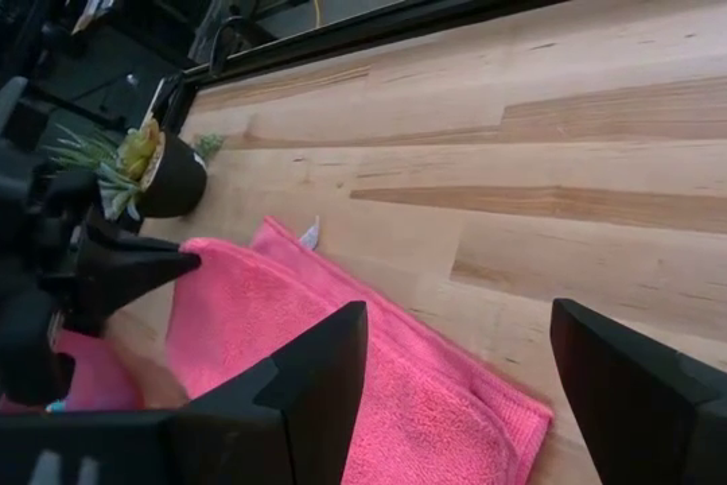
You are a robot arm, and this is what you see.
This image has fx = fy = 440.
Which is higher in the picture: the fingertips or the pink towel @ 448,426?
the fingertips

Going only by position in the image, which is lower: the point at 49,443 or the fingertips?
the point at 49,443

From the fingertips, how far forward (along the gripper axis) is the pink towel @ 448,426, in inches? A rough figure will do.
3 inches

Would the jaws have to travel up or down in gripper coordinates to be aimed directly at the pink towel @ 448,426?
down

